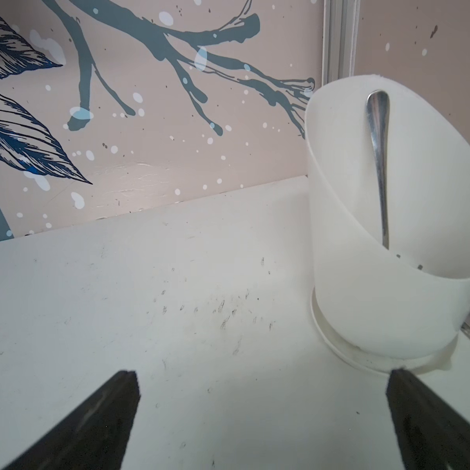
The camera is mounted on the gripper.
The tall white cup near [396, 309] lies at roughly 163 mm from the camera.
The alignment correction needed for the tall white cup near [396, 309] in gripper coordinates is 84 mm to the right and 25 mm down.
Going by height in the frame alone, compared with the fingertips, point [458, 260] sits higher.
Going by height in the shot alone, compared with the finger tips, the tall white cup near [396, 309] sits higher.
